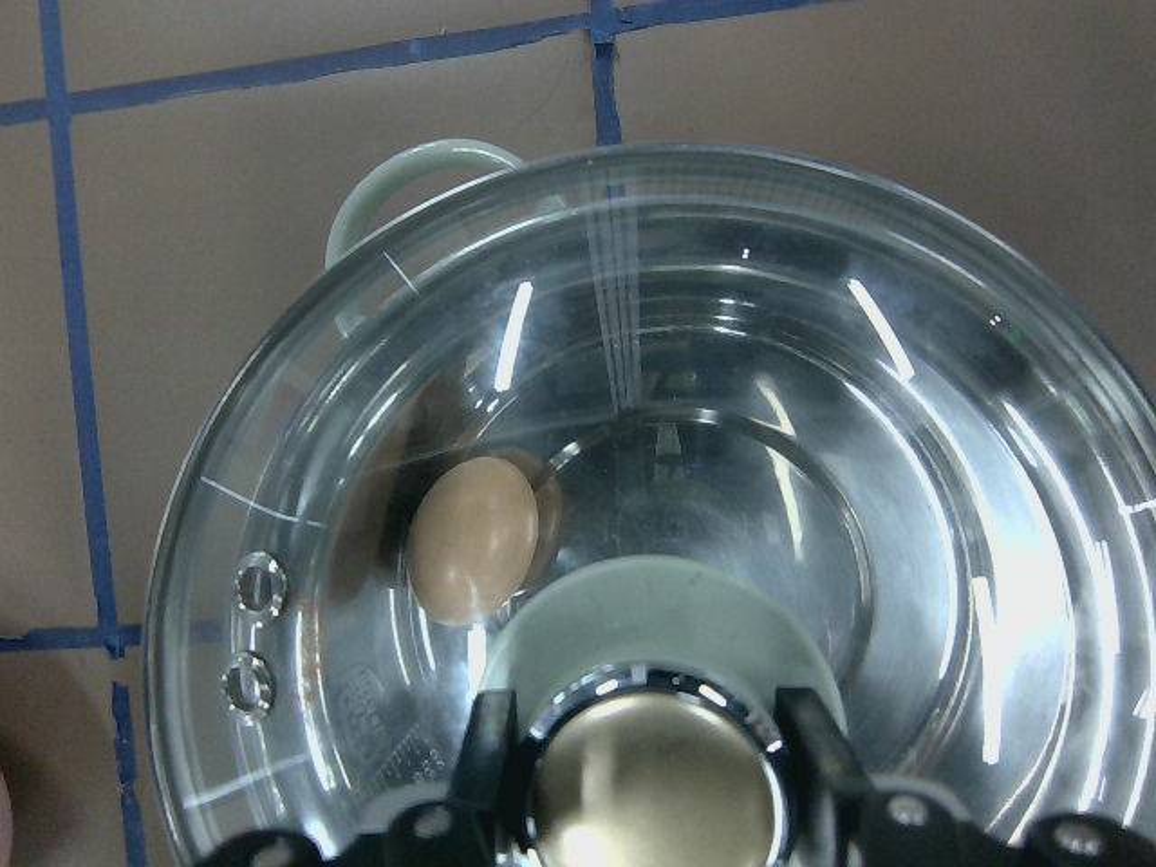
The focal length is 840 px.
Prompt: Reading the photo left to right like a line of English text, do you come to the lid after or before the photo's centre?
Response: after

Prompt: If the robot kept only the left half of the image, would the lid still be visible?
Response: no

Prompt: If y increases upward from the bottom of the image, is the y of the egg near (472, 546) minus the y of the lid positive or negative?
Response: negative

